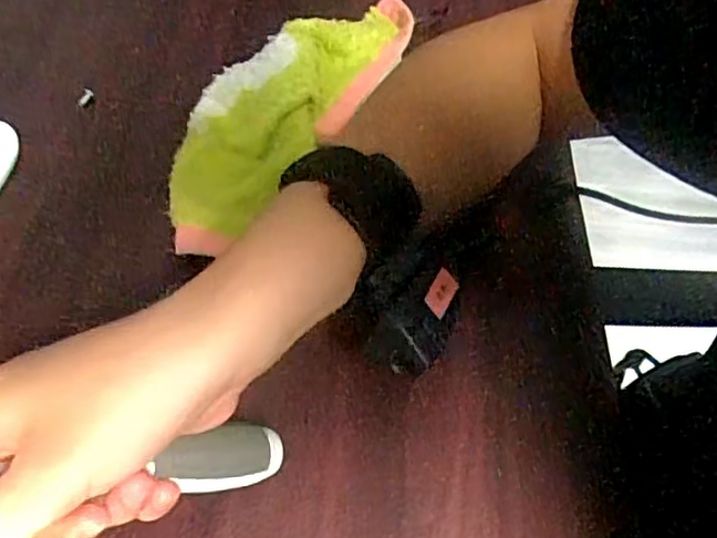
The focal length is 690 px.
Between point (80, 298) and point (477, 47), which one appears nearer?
point (477, 47)

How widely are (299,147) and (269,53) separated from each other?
7.2cm

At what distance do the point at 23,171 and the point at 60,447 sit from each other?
0.26 meters

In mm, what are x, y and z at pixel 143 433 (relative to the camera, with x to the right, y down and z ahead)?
(-70, 53, 225)

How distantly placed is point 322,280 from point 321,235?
0.69 inches

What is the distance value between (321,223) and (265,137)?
165 mm

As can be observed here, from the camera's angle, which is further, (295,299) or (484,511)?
(484,511)

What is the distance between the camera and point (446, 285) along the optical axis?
12.08 inches

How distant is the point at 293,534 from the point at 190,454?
6.2cm

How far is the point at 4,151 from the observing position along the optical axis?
422 mm

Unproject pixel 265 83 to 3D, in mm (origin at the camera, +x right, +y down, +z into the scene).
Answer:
(-57, -114, 431)

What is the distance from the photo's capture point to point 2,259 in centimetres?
38.8

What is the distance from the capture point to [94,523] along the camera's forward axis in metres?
0.24

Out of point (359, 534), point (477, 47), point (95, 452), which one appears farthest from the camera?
point (477, 47)

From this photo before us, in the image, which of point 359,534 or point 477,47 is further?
point 477,47

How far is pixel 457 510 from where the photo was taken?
0.30 m

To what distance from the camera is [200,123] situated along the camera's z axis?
0.42 m

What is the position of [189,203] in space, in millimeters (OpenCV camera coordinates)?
(-93, -36, 385)

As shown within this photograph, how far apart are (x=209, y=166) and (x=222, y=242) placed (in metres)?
0.06

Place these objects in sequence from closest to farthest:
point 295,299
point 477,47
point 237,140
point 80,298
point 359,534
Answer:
point 295,299 < point 359,534 < point 477,47 < point 80,298 < point 237,140

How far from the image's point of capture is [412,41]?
0.47 m

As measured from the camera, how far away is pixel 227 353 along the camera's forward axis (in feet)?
0.79

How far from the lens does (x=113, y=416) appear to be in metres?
0.22
